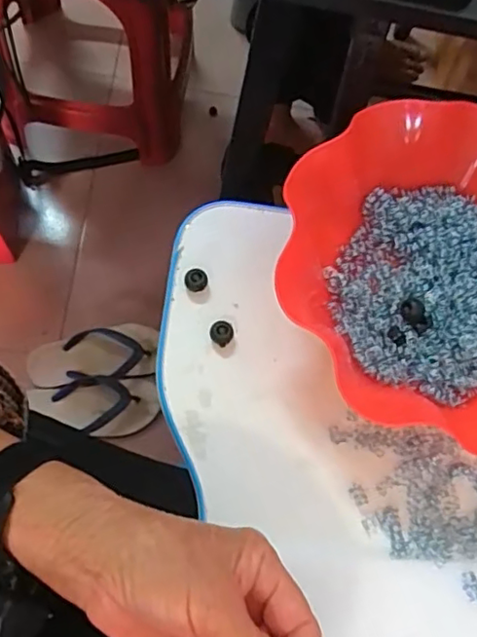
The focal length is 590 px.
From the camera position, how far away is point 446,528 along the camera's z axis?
372 mm

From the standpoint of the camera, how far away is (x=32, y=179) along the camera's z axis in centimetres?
111.4

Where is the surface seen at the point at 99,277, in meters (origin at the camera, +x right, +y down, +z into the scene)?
(-0.257, -0.075, 1.088)

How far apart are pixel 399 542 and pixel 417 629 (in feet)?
0.16

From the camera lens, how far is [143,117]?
1.07 metres

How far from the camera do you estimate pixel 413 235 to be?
419 mm

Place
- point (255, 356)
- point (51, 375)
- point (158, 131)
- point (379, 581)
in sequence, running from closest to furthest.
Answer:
point (379, 581)
point (255, 356)
point (51, 375)
point (158, 131)

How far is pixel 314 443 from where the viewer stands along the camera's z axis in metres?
0.38

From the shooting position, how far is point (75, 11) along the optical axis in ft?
4.26

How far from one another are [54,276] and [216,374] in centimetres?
76.7

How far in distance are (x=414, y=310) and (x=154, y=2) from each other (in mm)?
648

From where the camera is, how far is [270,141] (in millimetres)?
589

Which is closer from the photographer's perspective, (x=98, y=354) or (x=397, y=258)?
(x=397, y=258)

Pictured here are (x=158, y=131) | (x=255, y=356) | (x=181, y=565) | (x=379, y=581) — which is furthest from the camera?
(x=158, y=131)

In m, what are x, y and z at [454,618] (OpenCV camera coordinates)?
(0.127, 0.178, 0.347)

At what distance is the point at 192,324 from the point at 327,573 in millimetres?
177

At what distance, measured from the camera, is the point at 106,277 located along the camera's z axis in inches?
42.94

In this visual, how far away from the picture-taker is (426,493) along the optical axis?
1.242 ft

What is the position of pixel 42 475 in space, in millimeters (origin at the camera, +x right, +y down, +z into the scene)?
(-101, 81, 298)

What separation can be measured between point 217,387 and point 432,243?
0.591 feet

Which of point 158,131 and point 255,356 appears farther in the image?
point 158,131

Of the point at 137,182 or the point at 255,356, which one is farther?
the point at 137,182

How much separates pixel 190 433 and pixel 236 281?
0.11 meters
